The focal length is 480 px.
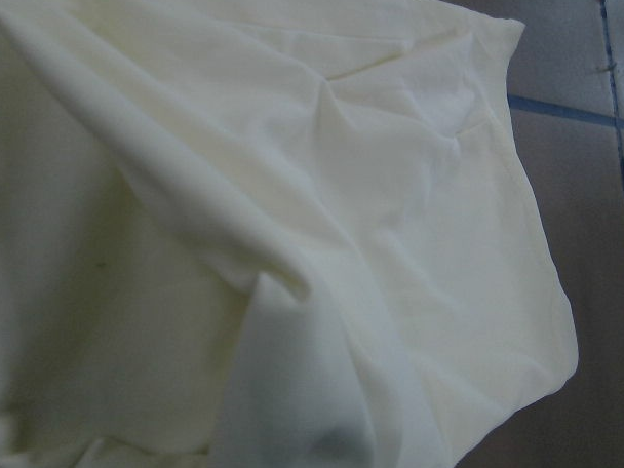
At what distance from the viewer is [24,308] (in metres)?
0.146

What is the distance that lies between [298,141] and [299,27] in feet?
0.183

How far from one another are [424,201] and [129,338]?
0.174 meters

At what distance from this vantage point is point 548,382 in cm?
32.9

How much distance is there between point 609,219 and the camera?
0.452m

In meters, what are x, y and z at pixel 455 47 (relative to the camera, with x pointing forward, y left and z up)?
(0.294, -0.088, 0.114)

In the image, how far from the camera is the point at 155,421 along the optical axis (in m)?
0.167

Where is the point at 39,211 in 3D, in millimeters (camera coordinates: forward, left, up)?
(151, 87, 7)

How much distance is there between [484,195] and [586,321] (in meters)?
0.178

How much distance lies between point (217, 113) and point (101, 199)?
0.057 m

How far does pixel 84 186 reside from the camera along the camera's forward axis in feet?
0.524

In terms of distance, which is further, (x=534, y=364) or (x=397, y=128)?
(x=534, y=364)

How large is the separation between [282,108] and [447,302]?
0.149 meters

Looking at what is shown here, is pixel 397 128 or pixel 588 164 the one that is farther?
pixel 588 164

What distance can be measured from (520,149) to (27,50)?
1.061 feet

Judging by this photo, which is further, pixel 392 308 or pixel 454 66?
pixel 454 66

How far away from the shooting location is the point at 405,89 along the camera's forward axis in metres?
0.265

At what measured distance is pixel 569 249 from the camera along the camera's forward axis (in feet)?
1.293

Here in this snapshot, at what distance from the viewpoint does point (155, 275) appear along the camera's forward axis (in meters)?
0.172

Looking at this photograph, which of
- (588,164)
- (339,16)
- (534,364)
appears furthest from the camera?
(588,164)

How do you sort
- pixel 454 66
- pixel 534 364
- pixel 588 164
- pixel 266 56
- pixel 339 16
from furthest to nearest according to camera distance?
1. pixel 588 164
2. pixel 534 364
3. pixel 454 66
4. pixel 339 16
5. pixel 266 56

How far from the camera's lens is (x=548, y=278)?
34.4 centimetres

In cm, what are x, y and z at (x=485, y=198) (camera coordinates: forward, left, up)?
(31.4, -11.4, 2.3)
